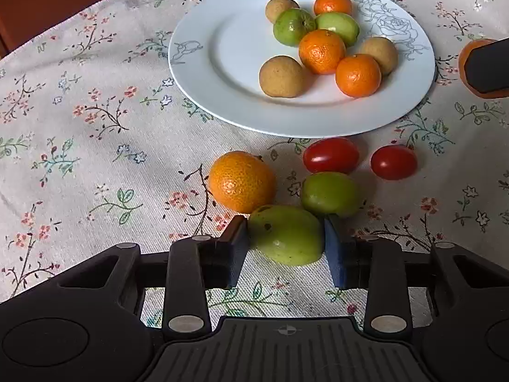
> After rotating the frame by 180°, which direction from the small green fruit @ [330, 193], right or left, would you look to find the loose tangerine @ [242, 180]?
right
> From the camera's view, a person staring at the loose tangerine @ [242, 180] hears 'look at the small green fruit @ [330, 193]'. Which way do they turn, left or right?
right
